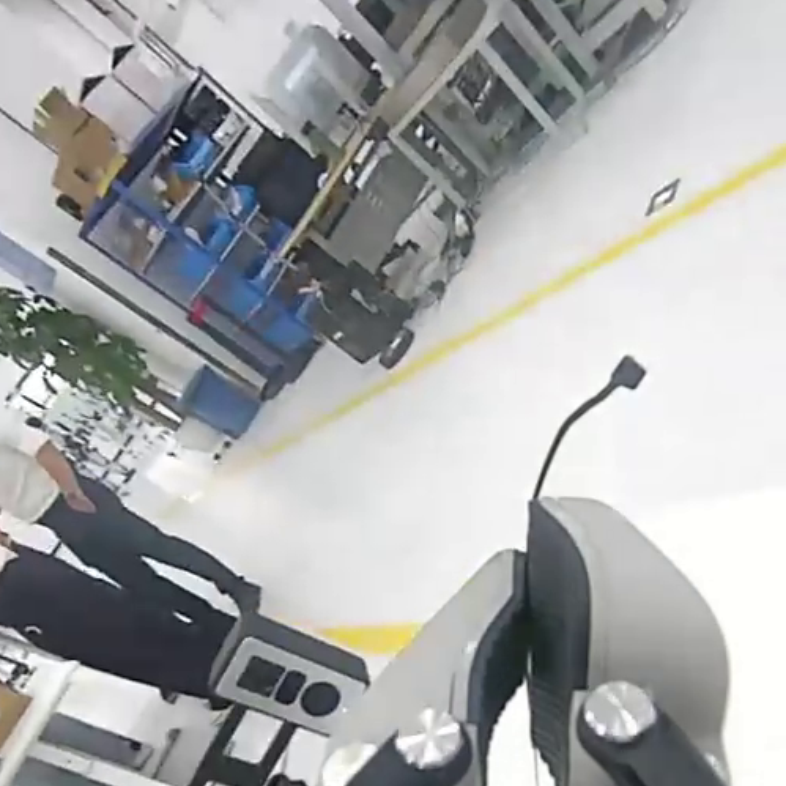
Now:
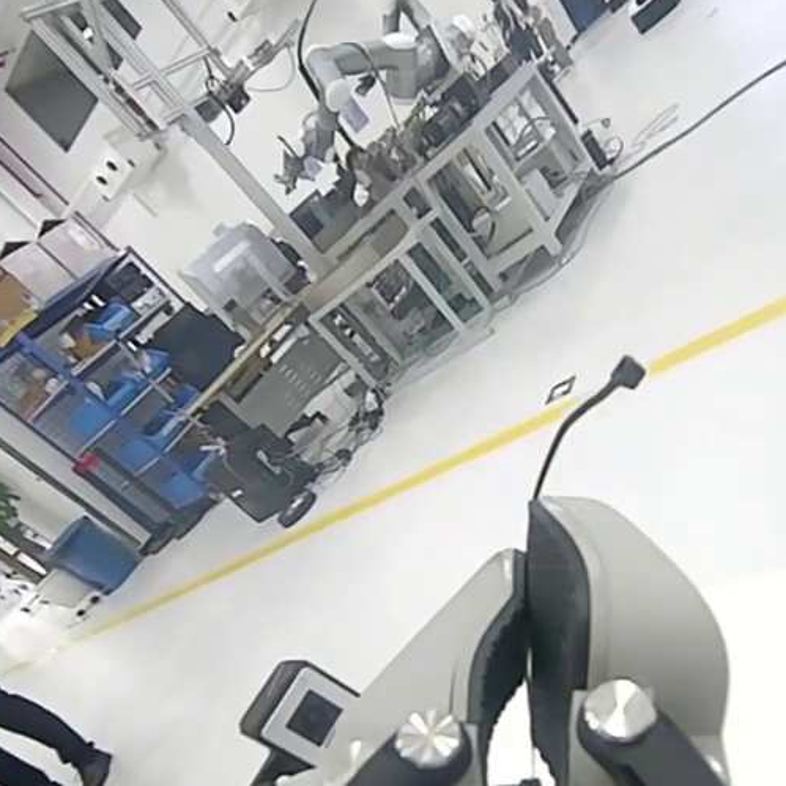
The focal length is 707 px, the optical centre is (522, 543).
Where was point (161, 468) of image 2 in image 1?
[266, 312]
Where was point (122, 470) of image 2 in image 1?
[230, 316]
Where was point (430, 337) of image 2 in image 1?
[520, 141]
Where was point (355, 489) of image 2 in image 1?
[450, 324]
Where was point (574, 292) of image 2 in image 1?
[677, 70]
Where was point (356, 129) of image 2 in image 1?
out of view
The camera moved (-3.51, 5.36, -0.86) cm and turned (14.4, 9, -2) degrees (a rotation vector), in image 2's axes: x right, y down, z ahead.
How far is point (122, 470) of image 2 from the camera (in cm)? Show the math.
Same point in image 1: (230, 316)
Lens distortion: small
Corrected for the turn = (230, 316) rotated by (-14.4, -9, 2) degrees = (114, 479)
Shift in y = 479 - 470 = 9 px, too small to triangulate
Depth by eye ~ 471.7 cm
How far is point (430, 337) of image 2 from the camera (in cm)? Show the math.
Same point in image 1: (520, 141)
Lens distortion: small
Corrected for the turn = (520, 141) rotated by (-14.4, -9, 2) degrees = (423, 346)
Shift in y = 346 - 337 = 9 px, too small to triangulate
Depth by eye ~ 415.8 cm
